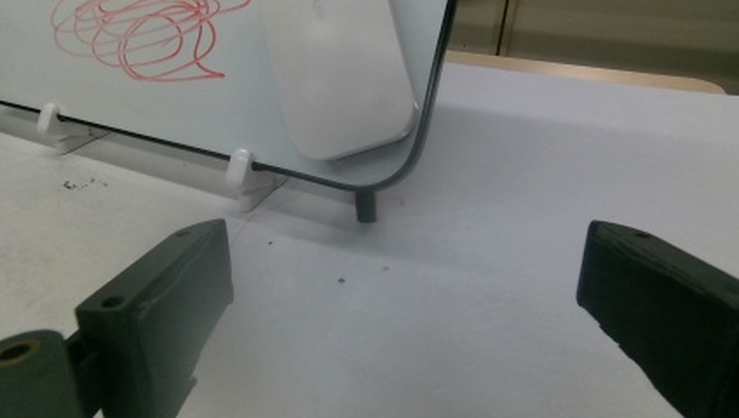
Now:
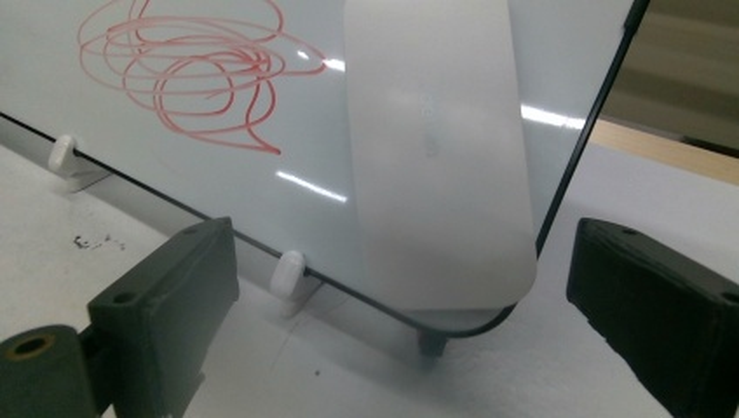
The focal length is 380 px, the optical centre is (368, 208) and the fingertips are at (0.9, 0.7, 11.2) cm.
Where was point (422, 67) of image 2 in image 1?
out of view
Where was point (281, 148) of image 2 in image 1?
[224, 72]
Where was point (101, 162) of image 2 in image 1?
[81, 120]
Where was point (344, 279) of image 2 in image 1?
[283, 164]
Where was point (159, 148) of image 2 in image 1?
[127, 96]
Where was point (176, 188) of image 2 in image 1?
[145, 126]
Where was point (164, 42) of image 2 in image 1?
[123, 9]
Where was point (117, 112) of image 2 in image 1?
[90, 75]
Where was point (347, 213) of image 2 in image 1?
[275, 107]
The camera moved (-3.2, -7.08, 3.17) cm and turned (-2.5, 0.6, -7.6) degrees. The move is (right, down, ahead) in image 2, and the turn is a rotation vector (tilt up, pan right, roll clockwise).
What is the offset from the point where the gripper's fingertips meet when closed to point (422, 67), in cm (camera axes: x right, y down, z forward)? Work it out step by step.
Same point in image 1: out of view, so can't triangulate
Depth by eye ≈ 13.9 cm
Right of the camera = (x - centre x) * depth / focal length = (422 - 368) * 13.9 / 380 = 2.0 cm
Down from the camera = (y - centre y) * depth / focal length = (67 - 208) * 13.9 / 380 = -5.2 cm
From the fingertips = (right, down, depth) - fingertips = (2.0, -5.2, 13.9) - (0.9, 0.7, 11.2) = (1.1, -5.9, 2.7) cm
Is that point where the fingertips would close? no
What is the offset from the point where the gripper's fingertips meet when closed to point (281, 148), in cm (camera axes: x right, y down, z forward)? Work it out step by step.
Same point in image 1: (224, 72)
Lens distortion: small
Corrected for the turn = (224, 72) rotated by (2.5, -0.6, 7.6) degrees = (238, 34)
Shift in y = 34 - 148 = -114 px
Pixels from centre = 34 - 208 = -174 px
Depth = (focal length * move down - pixels from centre * move ahead) / shift = (380 * (-7.08) - (-174) * 3.17) / (-114) = (-2690.4 - (-551.58)) / (-114) = -2138.82 / (-114) = 18.8 cm
Right of the camera = (x - centre x) * depth / focal length = (281 - 368) * 18.8 / 380 = -4.3 cm
Down from the camera = (y - centre y) * depth / focal length = (148 - 208) * 18.8 / 380 = -3.0 cm
From the fingertips = (right, down, depth) - fingertips = (-4.3, -3.0, 18.8) - (0.9, 0.7, 11.2) = (-5.2, -3.7, 7.6) cm
Is that point where the fingertips would close? no
